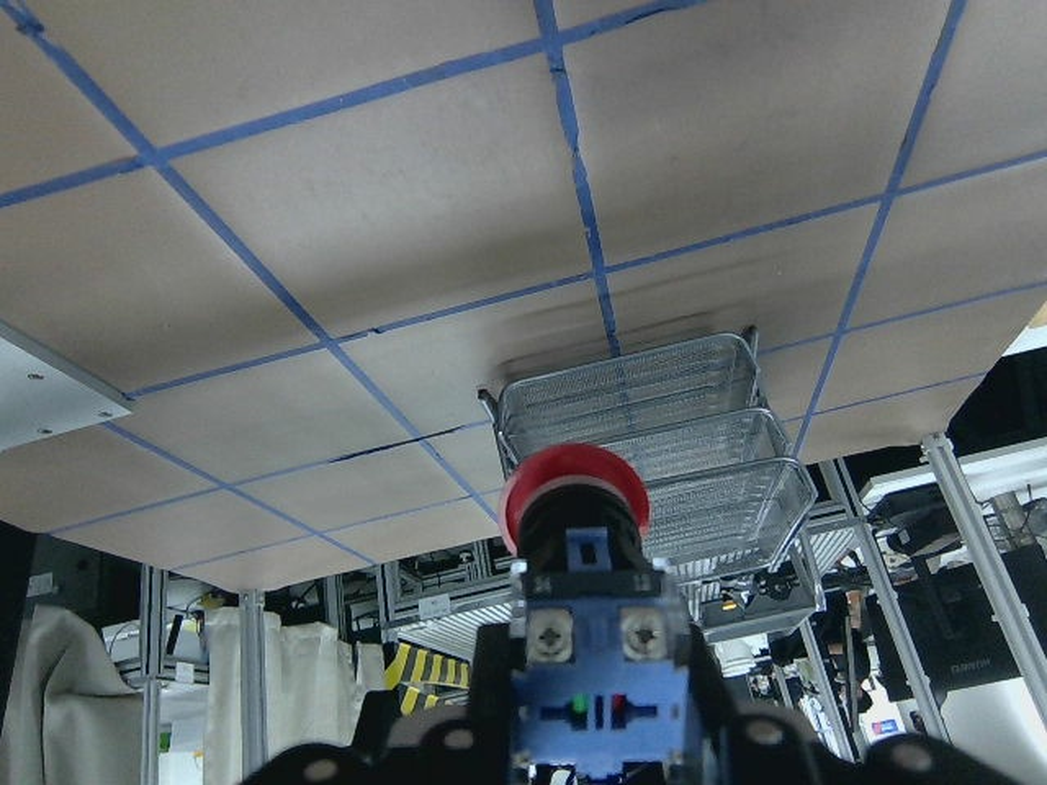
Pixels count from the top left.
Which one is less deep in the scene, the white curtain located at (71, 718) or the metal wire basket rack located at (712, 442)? The metal wire basket rack sits closer.
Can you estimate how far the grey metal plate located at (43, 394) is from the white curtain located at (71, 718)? 167.2 centimetres or so.
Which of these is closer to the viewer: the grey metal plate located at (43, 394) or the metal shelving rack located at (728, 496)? The grey metal plate.
